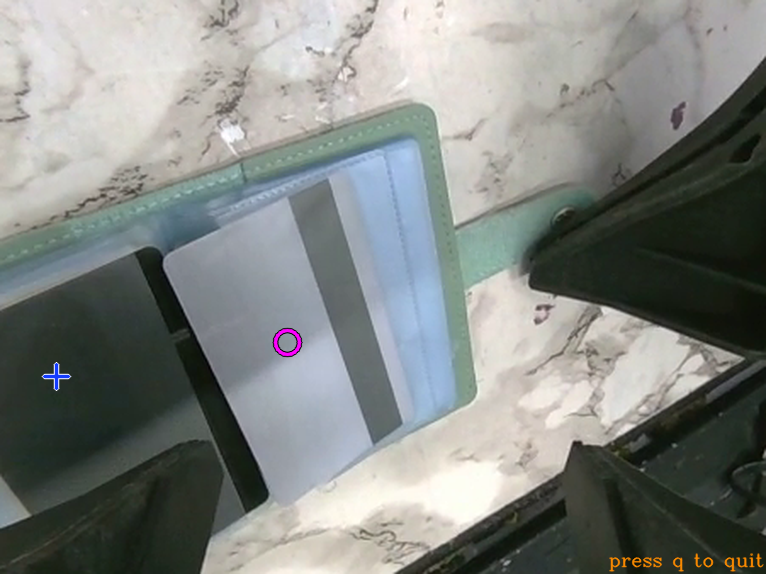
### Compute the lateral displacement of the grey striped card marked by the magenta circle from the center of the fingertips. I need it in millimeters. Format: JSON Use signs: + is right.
{"right_mm": -29}

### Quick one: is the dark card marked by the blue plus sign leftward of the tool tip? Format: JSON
{"answer": true}

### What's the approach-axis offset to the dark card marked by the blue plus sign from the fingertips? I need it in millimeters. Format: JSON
{"answer_mm": 17}

